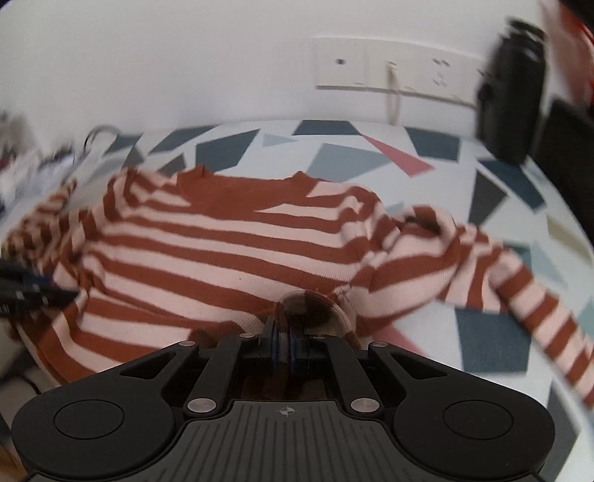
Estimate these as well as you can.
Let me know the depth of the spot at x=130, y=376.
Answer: ~6.8 centimetres
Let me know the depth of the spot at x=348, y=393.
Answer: ~6.0 centimetres
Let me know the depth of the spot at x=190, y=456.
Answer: ~4.0 centimetres
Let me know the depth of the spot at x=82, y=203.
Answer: ~36.0 centimetres
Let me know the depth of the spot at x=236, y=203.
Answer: ~28.8 centimetres
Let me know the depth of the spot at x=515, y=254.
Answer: ~20.4 centimetres
